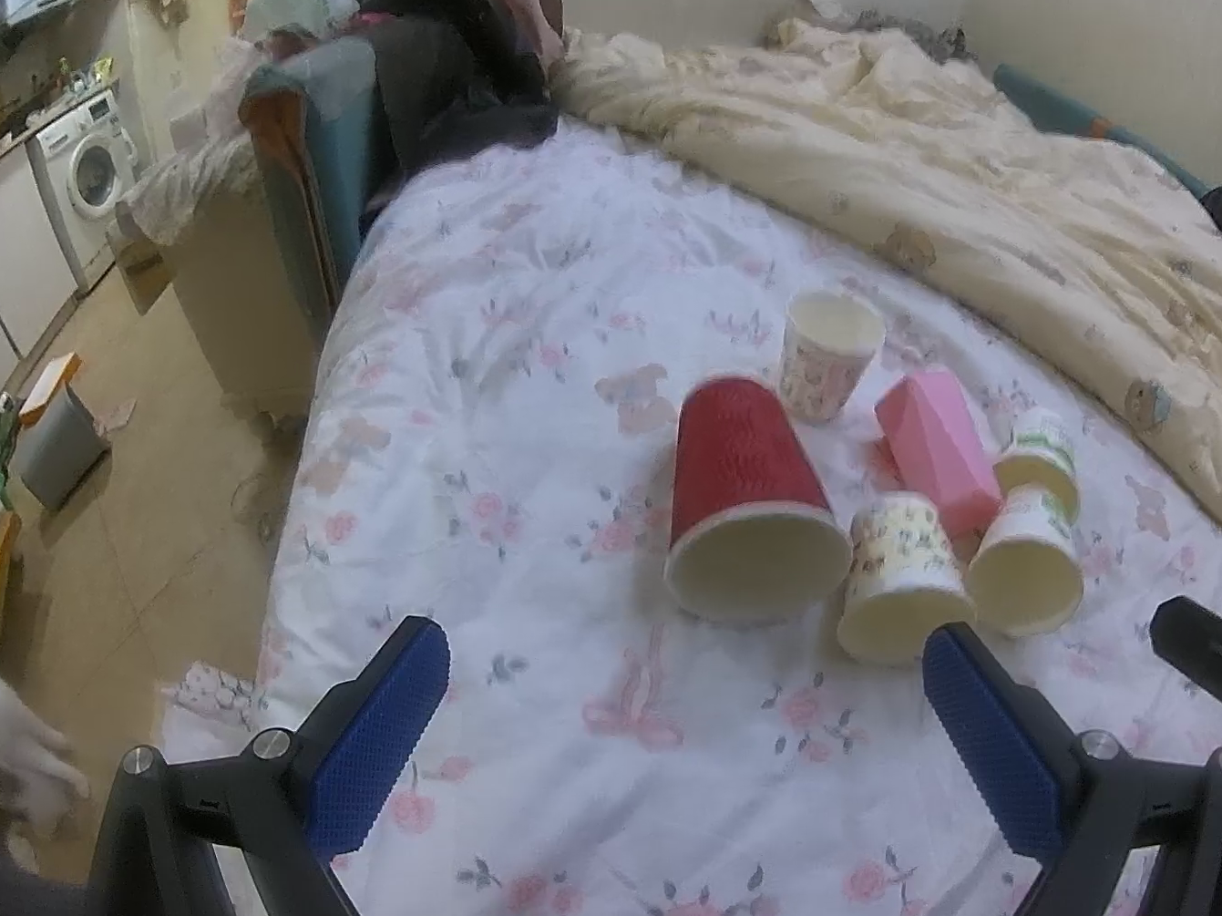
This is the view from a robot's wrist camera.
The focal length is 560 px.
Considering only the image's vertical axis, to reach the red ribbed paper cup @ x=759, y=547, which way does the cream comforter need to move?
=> down
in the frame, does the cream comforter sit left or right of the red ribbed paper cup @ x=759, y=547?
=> right
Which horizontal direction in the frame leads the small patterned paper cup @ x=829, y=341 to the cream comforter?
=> right
